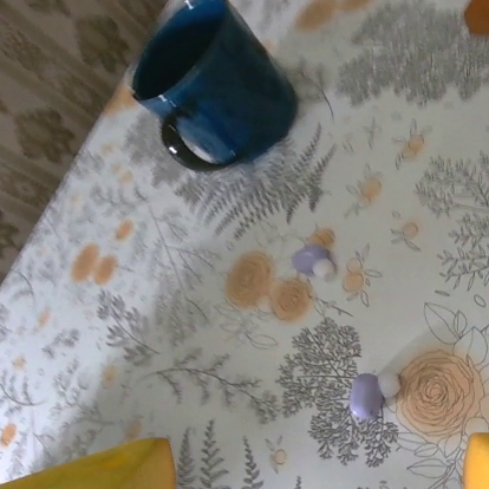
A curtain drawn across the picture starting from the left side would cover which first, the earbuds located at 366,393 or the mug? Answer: The mug
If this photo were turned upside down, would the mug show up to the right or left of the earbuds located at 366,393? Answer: Right
